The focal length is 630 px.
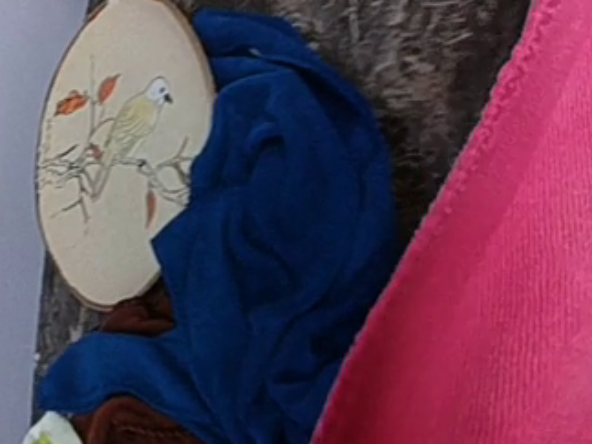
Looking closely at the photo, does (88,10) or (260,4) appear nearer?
(260,4)

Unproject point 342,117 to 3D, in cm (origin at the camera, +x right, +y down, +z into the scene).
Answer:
(2.0, -4.6, 27.4)

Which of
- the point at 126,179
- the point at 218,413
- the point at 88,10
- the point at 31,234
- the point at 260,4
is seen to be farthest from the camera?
the point at 31,234

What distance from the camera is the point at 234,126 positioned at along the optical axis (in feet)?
1.006

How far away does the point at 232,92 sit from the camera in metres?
0.303

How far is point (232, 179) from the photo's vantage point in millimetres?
304

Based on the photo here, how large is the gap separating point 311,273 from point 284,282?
0.018 metres

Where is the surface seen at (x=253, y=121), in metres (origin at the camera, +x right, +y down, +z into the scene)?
(-0.020, -0.048, 0.298)

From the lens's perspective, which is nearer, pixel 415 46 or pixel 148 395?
pixel 415 46

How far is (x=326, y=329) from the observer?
26.0 cm

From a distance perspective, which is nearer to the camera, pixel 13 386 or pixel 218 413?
pixel 218 413

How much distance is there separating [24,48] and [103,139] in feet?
0.455

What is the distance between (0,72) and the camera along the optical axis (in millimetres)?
456

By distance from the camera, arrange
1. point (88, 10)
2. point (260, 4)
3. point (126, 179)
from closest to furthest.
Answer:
1. point (260, 4)
2. point (126, 179)
3. point (88, 10)

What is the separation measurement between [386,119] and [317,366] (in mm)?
111

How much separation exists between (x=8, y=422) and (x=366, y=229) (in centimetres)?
44.2

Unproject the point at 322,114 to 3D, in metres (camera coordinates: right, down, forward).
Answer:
(0.012, -0.048, 0.275)

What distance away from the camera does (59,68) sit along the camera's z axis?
422mm

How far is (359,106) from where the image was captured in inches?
10.57

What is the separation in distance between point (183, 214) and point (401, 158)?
104 millimetres

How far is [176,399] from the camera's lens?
301 millimetres

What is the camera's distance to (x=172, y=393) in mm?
302
